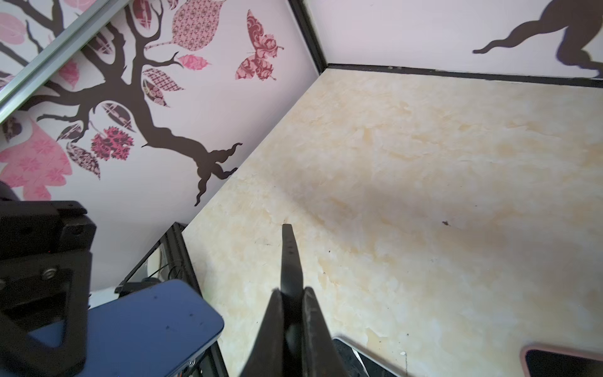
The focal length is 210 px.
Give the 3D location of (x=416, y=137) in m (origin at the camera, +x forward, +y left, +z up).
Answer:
(0.425, -0.249, 0.078)

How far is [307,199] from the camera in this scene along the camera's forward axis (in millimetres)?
478

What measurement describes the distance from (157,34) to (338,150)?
1.669 ft

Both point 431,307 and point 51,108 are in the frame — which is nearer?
point 431,307

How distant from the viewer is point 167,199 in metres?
0.666

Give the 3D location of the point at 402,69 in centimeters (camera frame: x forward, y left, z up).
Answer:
(56.5, -29.3, 27.5)

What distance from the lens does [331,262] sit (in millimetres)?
377

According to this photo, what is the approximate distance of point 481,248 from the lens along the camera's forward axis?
287mm

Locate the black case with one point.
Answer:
(372, 369)

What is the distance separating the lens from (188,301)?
0.183 metres

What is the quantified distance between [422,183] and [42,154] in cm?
79.5

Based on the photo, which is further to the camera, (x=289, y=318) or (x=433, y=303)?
(x=433, y=303)

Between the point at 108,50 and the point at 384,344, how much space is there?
29.26 inches

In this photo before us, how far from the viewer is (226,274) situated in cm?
47.9

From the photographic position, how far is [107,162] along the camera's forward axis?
1.787 feet

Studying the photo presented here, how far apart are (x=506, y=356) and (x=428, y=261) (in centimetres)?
10.8

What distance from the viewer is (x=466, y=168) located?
349 mm

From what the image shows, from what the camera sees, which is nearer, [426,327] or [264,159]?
[426,327]
